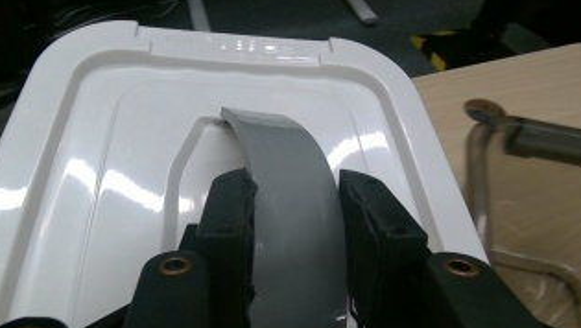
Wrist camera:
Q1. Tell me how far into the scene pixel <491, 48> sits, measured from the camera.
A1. The camera is 164.4 centimetres from pixel <491, 48>.

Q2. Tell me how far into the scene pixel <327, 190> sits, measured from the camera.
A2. The camera is 10.2 centimetres from pixel <327, 190>.

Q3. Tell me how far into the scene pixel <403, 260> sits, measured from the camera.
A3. The camera is 7.7 centimetres from pixel <403, 260>.

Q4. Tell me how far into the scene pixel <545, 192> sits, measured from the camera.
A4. The camera is 31.8 centimetres from pixel <545, 192>.

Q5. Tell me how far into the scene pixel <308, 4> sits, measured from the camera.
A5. The camera is 199.3 centimetres from pixel <308, 4>.

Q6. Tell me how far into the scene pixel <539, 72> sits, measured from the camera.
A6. The camera is 56.3 centimetres from pixel <539, 72>.

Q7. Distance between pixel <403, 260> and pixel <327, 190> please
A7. Approximately 3.0 centimetres.

